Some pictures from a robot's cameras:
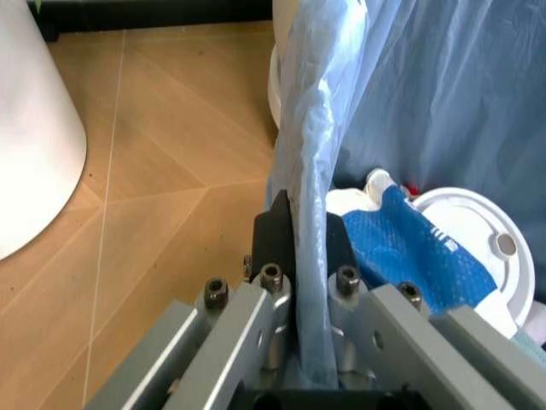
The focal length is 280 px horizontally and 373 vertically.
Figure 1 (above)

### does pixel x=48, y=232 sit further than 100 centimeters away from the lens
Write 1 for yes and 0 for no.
0

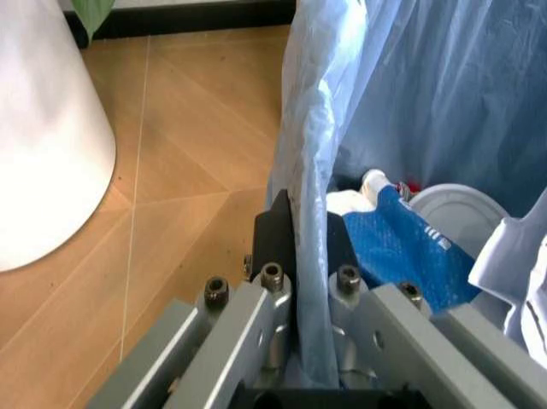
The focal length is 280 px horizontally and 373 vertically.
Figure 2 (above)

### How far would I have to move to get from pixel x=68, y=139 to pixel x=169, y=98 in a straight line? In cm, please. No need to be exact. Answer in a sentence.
The distance separating pixel x=68, y=139 and pixel x=169, y=98 is roughly 28 centimeters.

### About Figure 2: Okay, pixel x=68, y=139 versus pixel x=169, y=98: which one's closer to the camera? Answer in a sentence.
Pixel x=68, y=139 and pixel x=169, y=98 differ in depth, and the closer of them is pixel x=68, y=139.

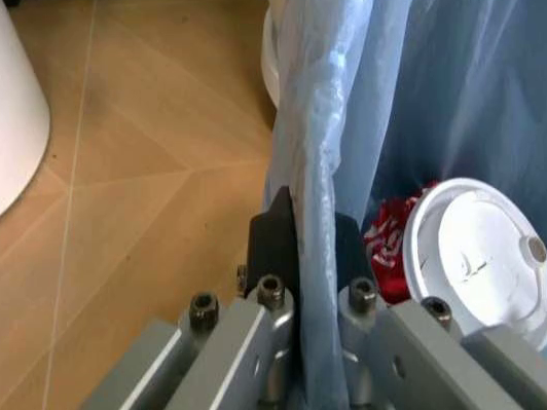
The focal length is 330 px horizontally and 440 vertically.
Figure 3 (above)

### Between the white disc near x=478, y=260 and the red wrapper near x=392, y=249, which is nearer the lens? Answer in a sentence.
Of the white disc near x=478, y=260 and the red wrapper near x=392, y=249, the one nearer the lens is the white disc.

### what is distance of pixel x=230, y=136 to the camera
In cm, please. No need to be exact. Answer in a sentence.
Judging by eye, pixel x=230, y=136 is 62 centimeters from the camera.

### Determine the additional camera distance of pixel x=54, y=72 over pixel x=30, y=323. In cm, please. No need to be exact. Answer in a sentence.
The distance from the camera to pixel x=54, y=72 minus the distance to pixel x=30, y=323 comes out to 21 centimeters.

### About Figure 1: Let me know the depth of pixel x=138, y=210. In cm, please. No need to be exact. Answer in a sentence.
Measured from the camera, pixel x=138, y=210 is 53 centimeters away.

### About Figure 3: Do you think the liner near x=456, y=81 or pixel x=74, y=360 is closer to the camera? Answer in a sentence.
Depth-wise, of the liner near x=456, y=81 and pixel x=74, y=360, the nearer is the liner near x=456, y=81.

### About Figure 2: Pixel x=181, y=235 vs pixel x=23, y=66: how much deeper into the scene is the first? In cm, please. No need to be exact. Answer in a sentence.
Taking pixel x=23, y=66 as the reference, pixel x=181, y=235 is farther away by 18 centimeters.

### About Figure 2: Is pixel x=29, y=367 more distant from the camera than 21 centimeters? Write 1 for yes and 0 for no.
1

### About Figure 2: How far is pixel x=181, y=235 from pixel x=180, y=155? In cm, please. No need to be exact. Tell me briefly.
Straight-line distance, pixel x=181, y=235 to pixel x=180, y=155: 15 centimeters.

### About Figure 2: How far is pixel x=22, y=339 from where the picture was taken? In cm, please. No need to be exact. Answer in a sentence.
The estimated depth of pixel x=22, y=339 from the camera is 44 centimeters.

